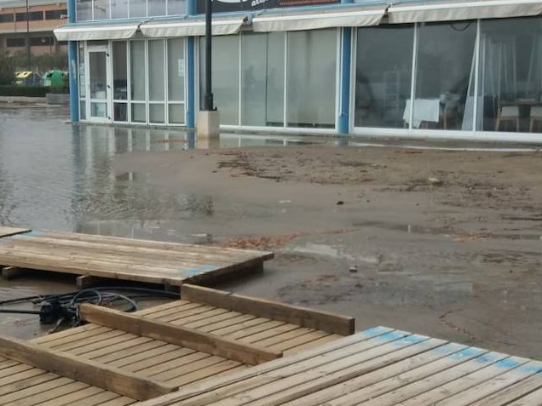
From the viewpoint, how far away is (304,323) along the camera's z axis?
657 cm

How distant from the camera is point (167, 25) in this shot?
27745mm

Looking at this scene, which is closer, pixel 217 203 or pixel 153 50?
pixel 217 203

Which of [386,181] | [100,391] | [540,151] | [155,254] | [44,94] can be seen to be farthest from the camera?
[44,94]

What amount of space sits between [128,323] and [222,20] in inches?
823

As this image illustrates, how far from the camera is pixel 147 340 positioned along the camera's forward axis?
640 cm

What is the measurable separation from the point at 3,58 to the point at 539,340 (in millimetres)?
63298

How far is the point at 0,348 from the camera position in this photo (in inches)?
231

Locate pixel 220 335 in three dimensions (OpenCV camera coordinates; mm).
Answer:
(-350, 913, 6274)

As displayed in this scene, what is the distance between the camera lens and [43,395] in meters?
5.22

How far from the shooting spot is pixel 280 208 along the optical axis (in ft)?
41.1

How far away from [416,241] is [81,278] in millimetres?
3796

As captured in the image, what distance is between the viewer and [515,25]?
70.4ft

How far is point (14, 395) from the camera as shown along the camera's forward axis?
5.19 meters

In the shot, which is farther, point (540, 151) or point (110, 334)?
point (540, 151)

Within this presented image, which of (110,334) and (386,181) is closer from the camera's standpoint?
(110,334)

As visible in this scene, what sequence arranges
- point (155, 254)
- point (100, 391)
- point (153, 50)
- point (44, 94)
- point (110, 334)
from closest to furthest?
point (100, 391) → point (110, 334) → point (155, 254) → point (153, 50) → point (44, 94)

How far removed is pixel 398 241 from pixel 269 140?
1391cm

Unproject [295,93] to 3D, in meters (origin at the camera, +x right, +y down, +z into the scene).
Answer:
(0.66, -3.11, 26.11)

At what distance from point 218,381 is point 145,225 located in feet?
20.8

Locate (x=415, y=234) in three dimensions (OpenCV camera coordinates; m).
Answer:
(1.60, 0.35, 10.46)

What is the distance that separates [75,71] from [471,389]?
28589mm

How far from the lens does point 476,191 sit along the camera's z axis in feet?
45.4
